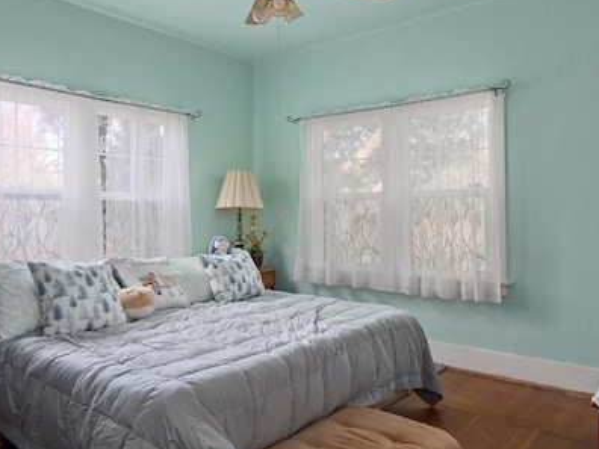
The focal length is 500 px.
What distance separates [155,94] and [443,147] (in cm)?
232

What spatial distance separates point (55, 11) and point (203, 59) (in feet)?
4.27

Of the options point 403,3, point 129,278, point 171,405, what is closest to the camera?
point 171,405

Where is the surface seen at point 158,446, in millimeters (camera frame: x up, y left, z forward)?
(-713, 455, 1625)

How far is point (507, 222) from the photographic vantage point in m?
3.45

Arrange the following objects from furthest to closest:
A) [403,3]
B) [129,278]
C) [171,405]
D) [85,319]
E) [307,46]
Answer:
[307,46] > [403,3] > [129,278] > [85,319] > [171,405]

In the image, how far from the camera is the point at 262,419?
1.87 m

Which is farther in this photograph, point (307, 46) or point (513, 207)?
point (307, 46)

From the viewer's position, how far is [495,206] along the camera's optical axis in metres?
3.43

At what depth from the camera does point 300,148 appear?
4520mm

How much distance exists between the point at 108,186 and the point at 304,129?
1.75 metres

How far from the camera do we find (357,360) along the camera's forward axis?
241cm

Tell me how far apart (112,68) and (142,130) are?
0.50 metres

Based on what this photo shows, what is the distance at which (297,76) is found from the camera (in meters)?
4.56

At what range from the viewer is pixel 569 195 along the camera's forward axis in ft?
10.6

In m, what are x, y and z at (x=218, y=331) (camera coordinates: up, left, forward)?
(-0.53, 0.40, 2.47)

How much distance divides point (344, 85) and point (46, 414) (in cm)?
329

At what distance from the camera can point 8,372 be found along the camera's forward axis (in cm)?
222

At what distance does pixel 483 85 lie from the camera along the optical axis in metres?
3.52

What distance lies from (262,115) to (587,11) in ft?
9.23

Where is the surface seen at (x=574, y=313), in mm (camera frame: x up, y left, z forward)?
(-573, -1774, 3231)

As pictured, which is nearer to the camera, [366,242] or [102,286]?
[102,286]
